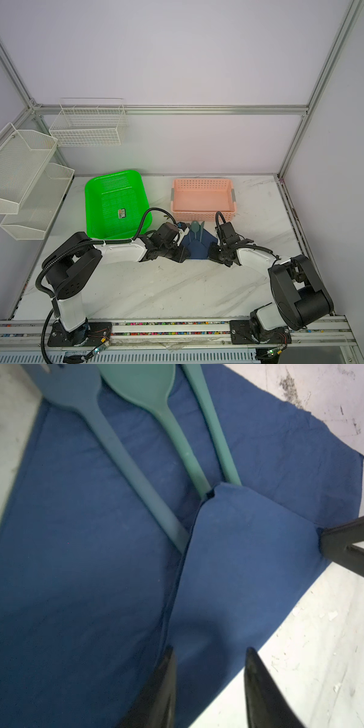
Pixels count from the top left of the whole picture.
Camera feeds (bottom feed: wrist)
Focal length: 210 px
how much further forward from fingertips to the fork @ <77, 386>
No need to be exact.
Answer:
about 3 cm
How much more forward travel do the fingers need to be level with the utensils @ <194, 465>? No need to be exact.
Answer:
about 5 cm
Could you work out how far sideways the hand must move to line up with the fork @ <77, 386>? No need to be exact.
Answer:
5 cm to the left
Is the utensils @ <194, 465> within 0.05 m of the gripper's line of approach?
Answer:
no
